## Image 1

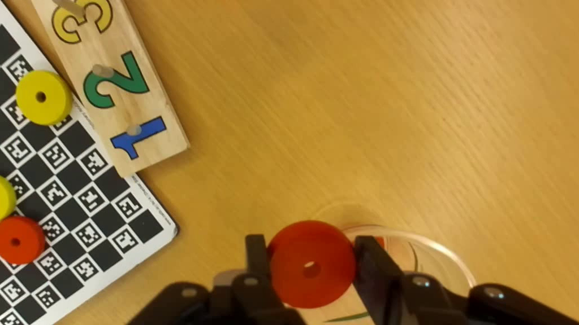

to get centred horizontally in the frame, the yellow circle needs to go right.
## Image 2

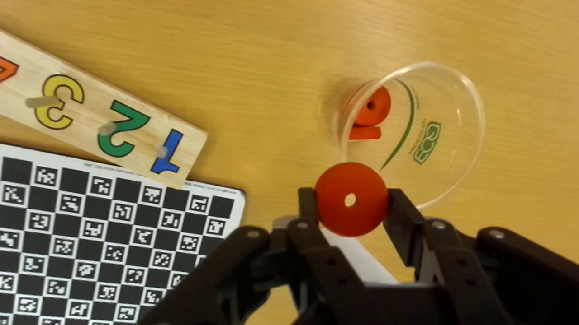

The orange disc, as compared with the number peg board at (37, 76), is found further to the right in the image.
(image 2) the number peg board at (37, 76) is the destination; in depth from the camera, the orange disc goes farther
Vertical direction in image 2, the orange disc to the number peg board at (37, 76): up.
